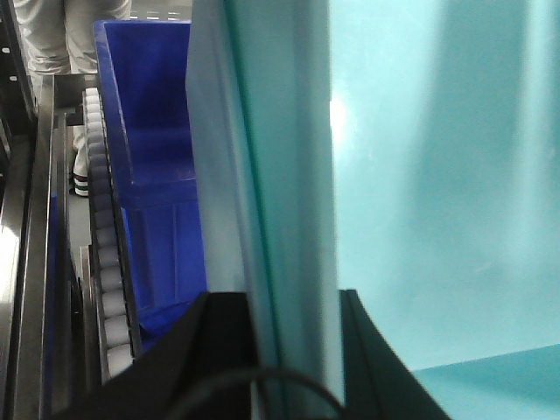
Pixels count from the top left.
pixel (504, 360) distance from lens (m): 0.241
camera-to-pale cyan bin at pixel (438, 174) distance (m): 0.208
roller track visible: yes
